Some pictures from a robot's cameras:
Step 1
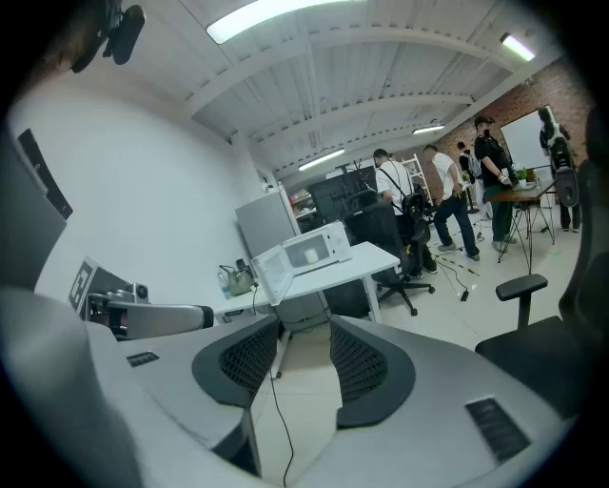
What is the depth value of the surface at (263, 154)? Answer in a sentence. The scene depth at the surface at (263, 154) is 2.694 metres.
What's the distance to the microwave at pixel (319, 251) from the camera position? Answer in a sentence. The camera's distance to the microwave at pixel (319, 251) comes out to 1.008 metres.
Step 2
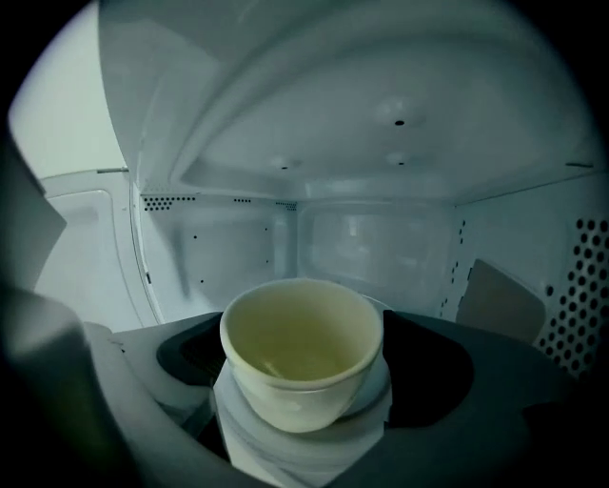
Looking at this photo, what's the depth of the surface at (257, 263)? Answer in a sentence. In camera coordinates, the surface at (257, 263) has a depth of 0.270 metres.
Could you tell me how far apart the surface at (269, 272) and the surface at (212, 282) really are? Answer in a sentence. A straight line from the surface at (269, 272) to the surface at (212, 282) would be 0.123 metres long.
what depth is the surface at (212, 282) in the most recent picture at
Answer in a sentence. The distance between the lens and the surface at (212, 282) in the most recent picture is 0.194 metres.
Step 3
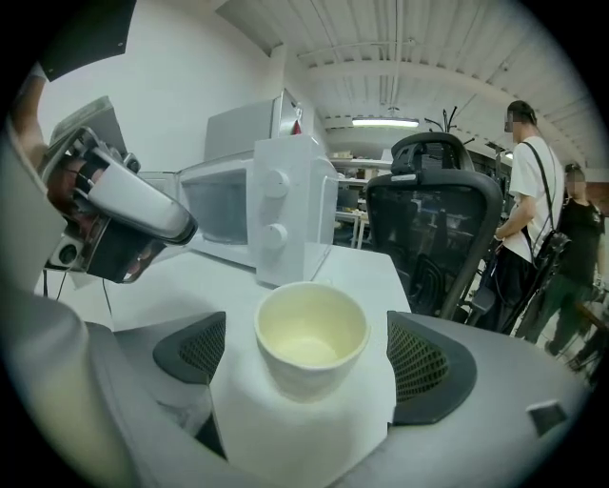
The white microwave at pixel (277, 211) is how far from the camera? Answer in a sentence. The depth of the white microwave at pixel (277, 211) is 0.210 metres.
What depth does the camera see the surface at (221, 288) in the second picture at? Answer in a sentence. The surface at (221, 288) in the second picture has a depth from the camera of 0.206 metres.
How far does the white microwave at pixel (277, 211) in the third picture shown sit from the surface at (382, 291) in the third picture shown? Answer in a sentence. A straight line from the surface at (382, 291) in the third picture shown to the white microwave at pixel (277, 211) in the third picture shown would be 0.266 metres long.
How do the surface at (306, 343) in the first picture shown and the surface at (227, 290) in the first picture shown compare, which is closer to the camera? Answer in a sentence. Of the surface at (306, 343) in the first picture shown and the surface at (227, 290) in the first picture shown, the camera is closer to the surface at (227, 290) in the first picture shown.
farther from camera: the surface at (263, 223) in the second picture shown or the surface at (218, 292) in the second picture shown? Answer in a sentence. Given the surface at (263, 223) in the second picture shown and the surface at (218, 292) in the second picture shown, the farther one from the lens is the surface at (263, 223) in the second picture shown.
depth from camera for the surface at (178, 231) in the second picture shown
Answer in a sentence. The camera's distance to the surface at (178, 231) in the second picture shown comes out to 0.147 metres.
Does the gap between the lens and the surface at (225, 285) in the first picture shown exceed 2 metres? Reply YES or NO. NO
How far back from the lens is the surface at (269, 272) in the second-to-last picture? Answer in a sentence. Relative to the camera, the surface at (269, 272) in the second-to-last picture sits at a depth of 0.298 metres.
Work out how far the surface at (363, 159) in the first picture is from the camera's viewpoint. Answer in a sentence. The surface at (363, 159) in the first picture is at a depth of 4.010 metres.
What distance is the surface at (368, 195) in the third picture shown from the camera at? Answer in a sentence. Relative to the camera, the surface at (368, 195) in the third picture shown sits at a depth of 0.589 metres.
